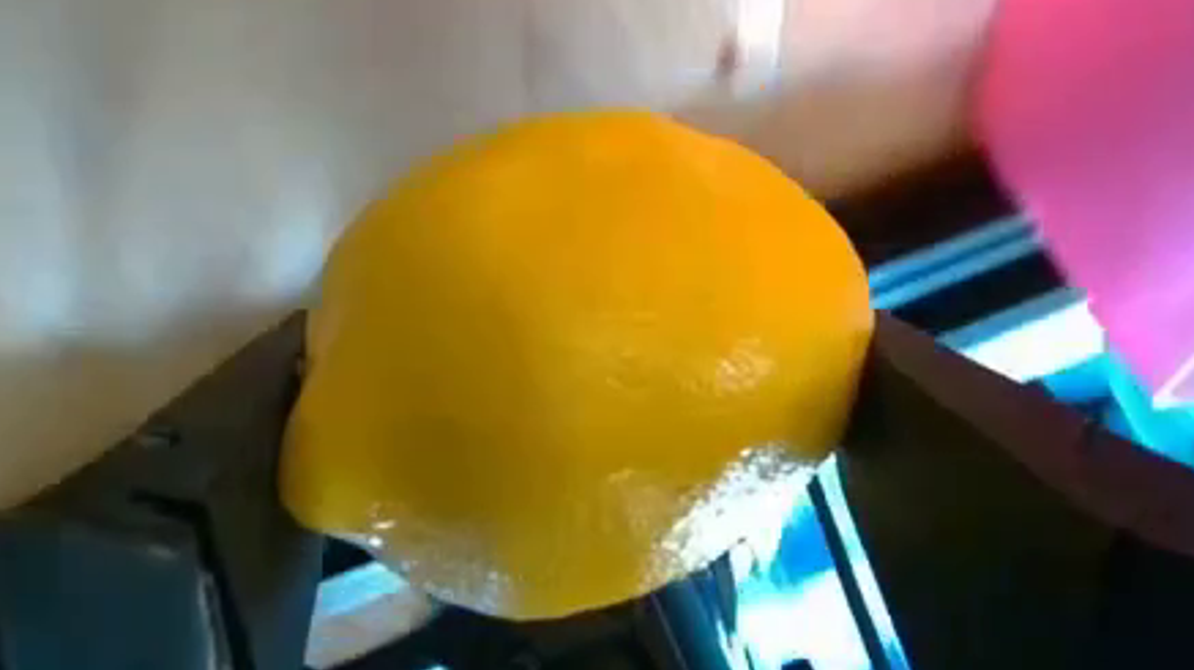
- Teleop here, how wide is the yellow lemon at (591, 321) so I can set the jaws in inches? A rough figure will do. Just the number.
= 2
